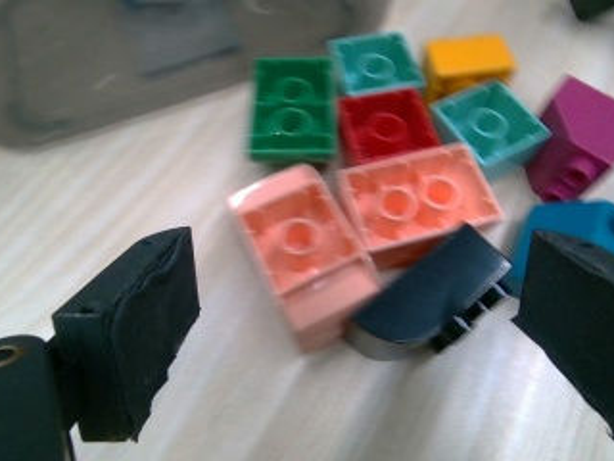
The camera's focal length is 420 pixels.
Say which is nearer to the lens: the point at x=557, y=314 or the pink block near x=304, y=252.
[1] the pink block near x=304, y=252
[2] the point at x=557, y=314
Answer: [2]
Say which is nearer to the lens: the point at x=154, y=212 or the point at x=377, y=408.
[1] the point at x=154, y=212
[2] the point at x=377, y=408
Answer: [2]
Say which is nearer to the lens: the point at x=578, y=24 or the point at x=131, y=156.
[1] the point at x=578, y=24
[2] the point at x=131, y=156
Answer: [2]
